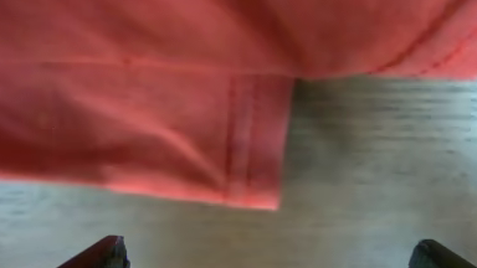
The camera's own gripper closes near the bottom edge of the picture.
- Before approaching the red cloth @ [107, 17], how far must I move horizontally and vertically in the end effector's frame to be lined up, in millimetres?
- 38 mm left, then 52 mm up
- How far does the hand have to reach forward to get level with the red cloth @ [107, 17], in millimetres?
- 23 mm
